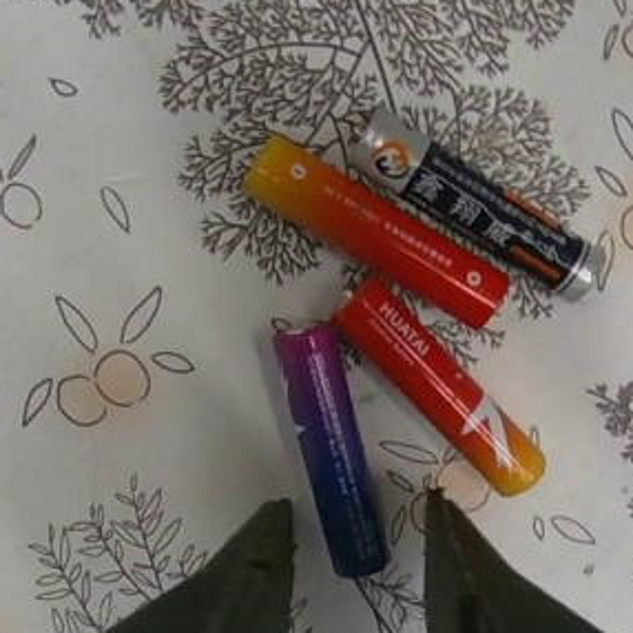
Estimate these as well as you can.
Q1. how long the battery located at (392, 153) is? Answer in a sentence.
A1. It comes to about 4.3 centimetres.

